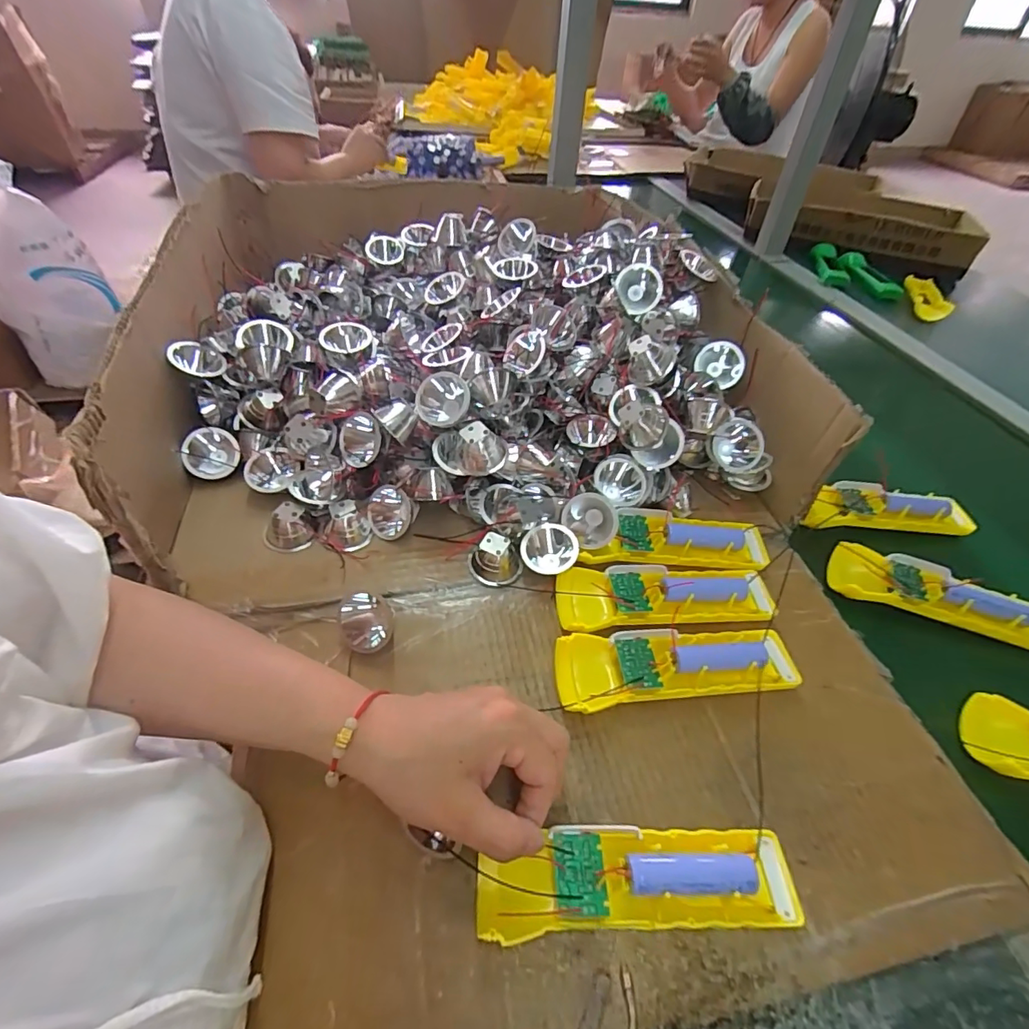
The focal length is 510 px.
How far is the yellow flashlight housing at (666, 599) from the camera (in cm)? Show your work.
Opposite edges: (555, 603), (772, 596)
Physical size ≈ 15.9 cm
Size in the image = √((772 - 555)² + (603 - 596)²) = 217 px
Distance from the camera = focal length × physical size / size in the image = 510 × 15.9 / 217 = 37.4 cm
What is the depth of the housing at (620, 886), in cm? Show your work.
Opposite edges: (476, 891), (789, 870)
Physical size ≈ 15.7 cm
Size in the image = √((789 - 476)² + (891 - 870)²) = 314 px
Distance from the camera = focal length × physical size / size in the image = 510 × 15.7 / 314 = 25.5 cm
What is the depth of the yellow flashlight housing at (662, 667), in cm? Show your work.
Opposite edges: (554, 675), (793, 662)
Physical size ≈ 16.0 cm
Size in the image = √((793 - 554)² + (675 - 662)²) = 239 px
Distance from the camera = focal length × physical size / size in the image = 510 × 16.0 / 239 = 34.1 cm
